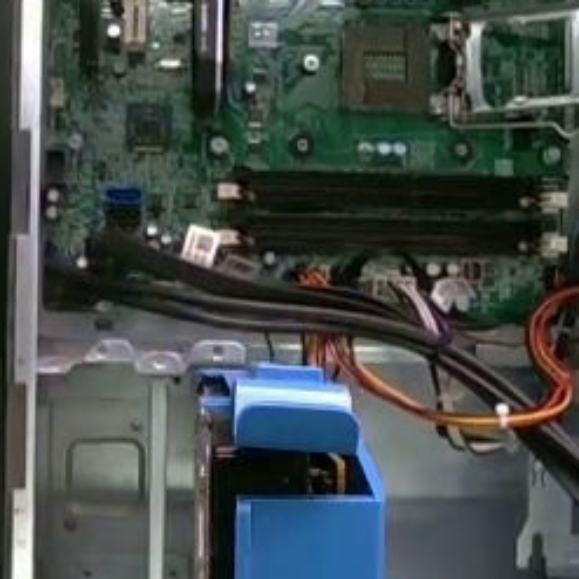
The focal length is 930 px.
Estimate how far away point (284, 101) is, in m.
0.432
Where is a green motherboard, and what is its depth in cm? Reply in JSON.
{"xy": [319, 50], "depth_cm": 43.2}
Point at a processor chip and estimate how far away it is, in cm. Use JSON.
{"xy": [387, 57], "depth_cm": 43.2}
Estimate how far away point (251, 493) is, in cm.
12.9
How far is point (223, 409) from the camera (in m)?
0.144
